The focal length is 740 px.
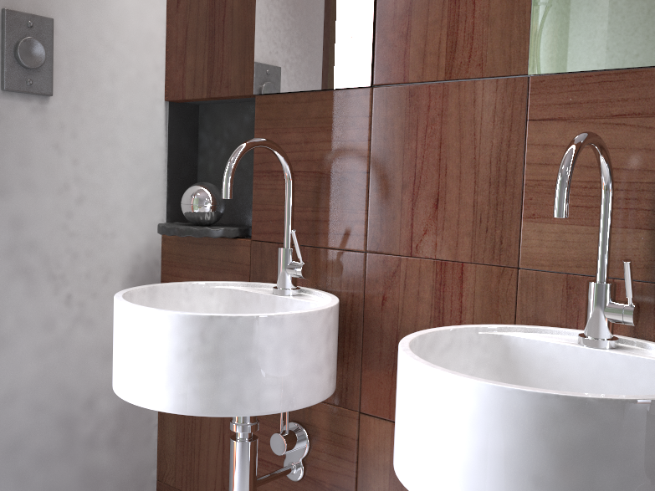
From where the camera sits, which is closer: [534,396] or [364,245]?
[534,396]

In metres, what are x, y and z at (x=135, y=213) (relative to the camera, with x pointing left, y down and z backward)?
(0.46, -0.08, -1.77)

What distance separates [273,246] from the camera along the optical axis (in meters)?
1.60

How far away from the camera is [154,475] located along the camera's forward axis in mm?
1882

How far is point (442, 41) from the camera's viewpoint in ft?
4.31

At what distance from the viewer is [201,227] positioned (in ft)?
5.50

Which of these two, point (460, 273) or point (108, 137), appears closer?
point (460, 273)

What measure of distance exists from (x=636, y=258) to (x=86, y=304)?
3.83 feet

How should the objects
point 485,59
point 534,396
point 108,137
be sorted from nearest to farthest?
1. point 534,396
2. point 485,59
3. point 108,137

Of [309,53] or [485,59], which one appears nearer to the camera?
[485,59]

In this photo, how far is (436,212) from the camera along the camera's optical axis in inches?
52.7

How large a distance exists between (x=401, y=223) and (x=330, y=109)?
284mm

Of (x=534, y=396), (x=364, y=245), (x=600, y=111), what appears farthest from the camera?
(x=364, y=245)

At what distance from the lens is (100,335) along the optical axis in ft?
5.66

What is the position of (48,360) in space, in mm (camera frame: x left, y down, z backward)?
(614, 253, -1627)

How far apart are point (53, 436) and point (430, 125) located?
3.51 feet

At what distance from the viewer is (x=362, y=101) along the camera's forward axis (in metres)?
1.43

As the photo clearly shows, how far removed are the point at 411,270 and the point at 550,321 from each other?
0.28m

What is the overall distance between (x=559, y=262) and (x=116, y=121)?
3.45 feet

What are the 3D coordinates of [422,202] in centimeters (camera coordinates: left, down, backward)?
(-17, -8, -135)

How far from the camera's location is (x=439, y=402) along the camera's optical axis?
0.88 meters

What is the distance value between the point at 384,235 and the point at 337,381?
0.32 metres

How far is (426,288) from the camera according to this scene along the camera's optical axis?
1357mm
